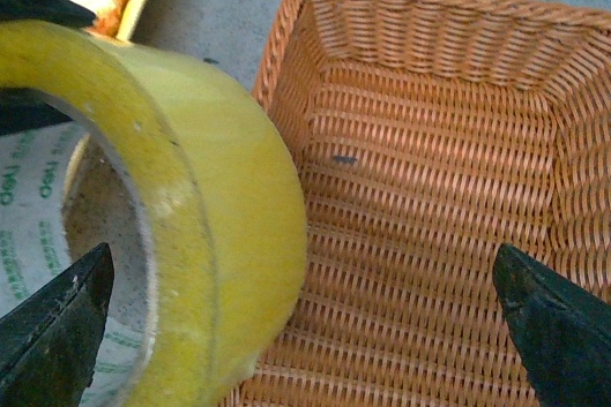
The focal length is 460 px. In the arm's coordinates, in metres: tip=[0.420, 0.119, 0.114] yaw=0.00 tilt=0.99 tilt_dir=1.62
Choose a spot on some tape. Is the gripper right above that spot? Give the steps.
Tape: pixel (185, 166)
Going straight down, the gripper lands at: (293, 267)
Gap right in the image ≈ -0.020 m
Gap up in the image ≈ 0.013 m
Image right, in the arm's axes = (cos(yaw), sin(yaw)) = (cos(0.00), sin(0.00)) = (1.000, 0.000)
Image up, in the arm's axes = (-sin(yaw), cos(yaw)) = (0.000, 1.000)
Move = gap right × image right + gap up × image up = -0.020 × (1.000, 0.000) + 0.013 × (0.000, 1.000) = (-0.020, 0.013) m
Target = tip + move = (0.420, 0.119) + (-0.020, 0.013) = (0.400, 0.132) m
Length of the move = √((-0.020)² + 0.013²) = 0.024 m
Lined up (within 0.02 m)? 0.024 ≥ 0.02, so no
